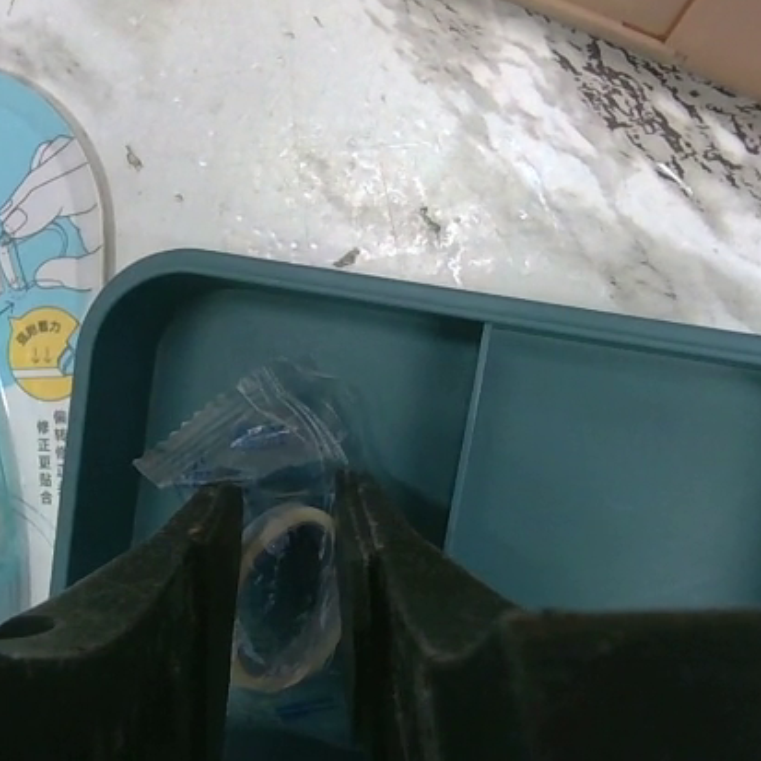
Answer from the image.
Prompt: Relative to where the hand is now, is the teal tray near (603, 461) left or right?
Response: Right

